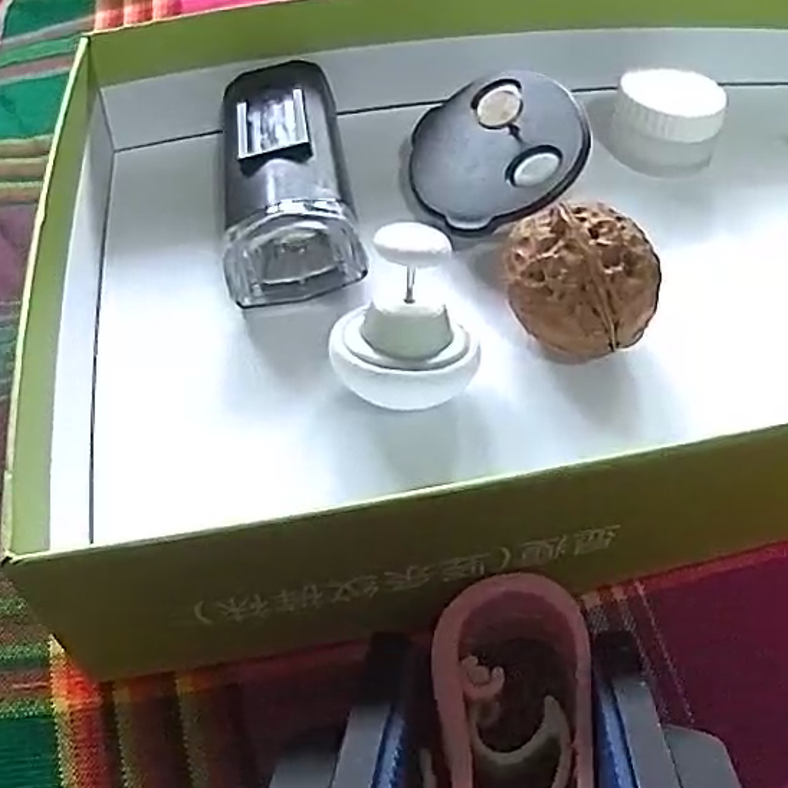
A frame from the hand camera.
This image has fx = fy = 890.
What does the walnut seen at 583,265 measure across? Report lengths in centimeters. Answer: Approximately 2.8 cm.
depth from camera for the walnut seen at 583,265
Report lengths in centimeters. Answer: The walnut seen at 583,265 sits about 15.2 cm away.
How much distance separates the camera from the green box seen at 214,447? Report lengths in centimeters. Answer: That's 14.9 cm.
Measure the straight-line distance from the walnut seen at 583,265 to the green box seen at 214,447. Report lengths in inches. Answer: Just about 2.8 in.
